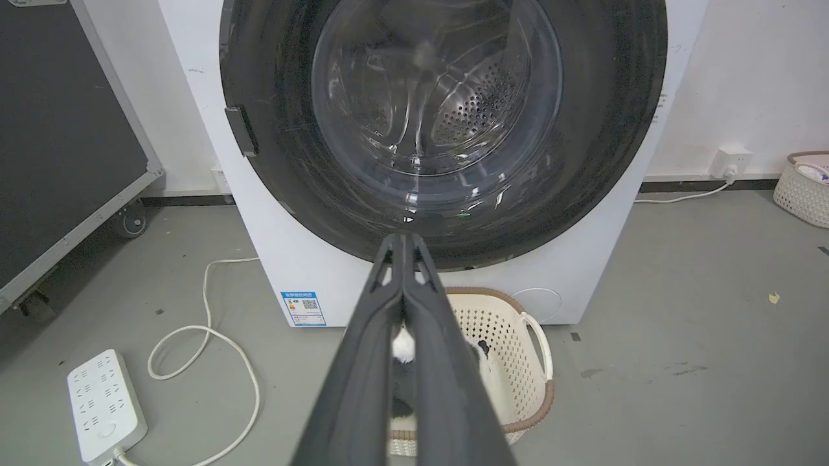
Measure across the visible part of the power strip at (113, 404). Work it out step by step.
Actual size ≈ 11.5 cm
Edge pixels: (73, 419), (136, 396)
Size in the image = √((136 − 73)² + (419 − 396)²) = 67 px
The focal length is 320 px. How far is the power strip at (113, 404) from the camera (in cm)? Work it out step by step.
Depth = focal length × actual size ÷ size in the image = 320 × 11.5 ÷ 67 = 54.9 cm
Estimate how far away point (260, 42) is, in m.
0.33
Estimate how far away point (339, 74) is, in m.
0.39
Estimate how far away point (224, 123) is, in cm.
40.5
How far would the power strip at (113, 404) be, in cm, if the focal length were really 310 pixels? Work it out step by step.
Depth = focal length × actual size ÷ size in the image = 310 × 11.5 ÷ 67 = 53.2 cm
